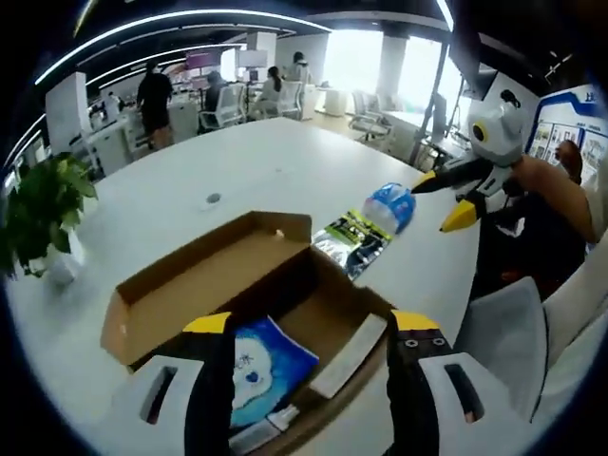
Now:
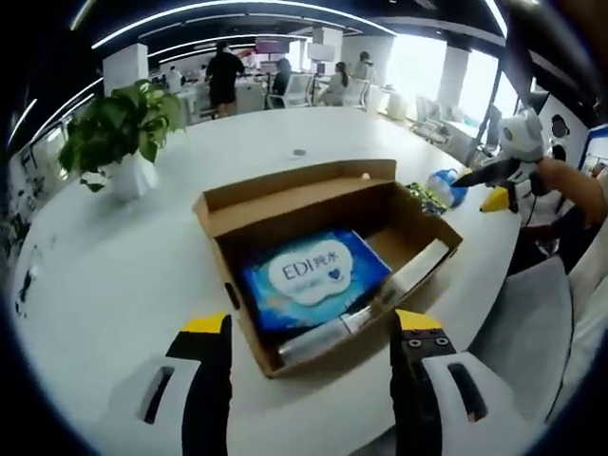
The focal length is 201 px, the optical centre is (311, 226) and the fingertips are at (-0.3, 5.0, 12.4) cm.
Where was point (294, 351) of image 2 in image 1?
[234, 447]
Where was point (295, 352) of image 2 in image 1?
[235, 448]
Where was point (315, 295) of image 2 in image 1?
[239, 400]
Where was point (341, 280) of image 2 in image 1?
[261, 382]
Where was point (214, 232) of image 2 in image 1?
[129, 356]
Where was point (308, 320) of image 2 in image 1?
[238, 421]
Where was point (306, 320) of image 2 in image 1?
[236, 421]
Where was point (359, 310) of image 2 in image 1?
[286, 406]
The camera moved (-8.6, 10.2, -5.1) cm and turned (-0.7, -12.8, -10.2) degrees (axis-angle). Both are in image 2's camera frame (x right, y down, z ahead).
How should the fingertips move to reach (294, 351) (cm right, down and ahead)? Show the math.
Match in image 1: (234, 447)
Lens distortion: too large to triangulate
Depth ≈ 17.6 cm
Right of the camera ≈ -1.7 cm
Down from the camera ≈ 12.7 cm
From the fingertips = (right, down, depth) - fingertips = (-1.7, 12.7, 17.6) - (-0.3, 5.0, 12.4) = (-1.4, 7.7, 5.2) cm
Between the fingers? no
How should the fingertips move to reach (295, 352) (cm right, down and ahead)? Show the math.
Match in image 1: (235, 448)
Lens distortion: too large to triangulate
Depth ≈ 17.5 cm
Right of the camera ≈ -1.6 cm
Down from the camera ≈ 12.9 cm
From the fingertips = (right, down, depth) - fingertips = (-1.6, 12.9, 17.5) - (-0.3, 5.0, 12.4) = (-1.3, 7.9, 5.1) cm
Between the fingers? no
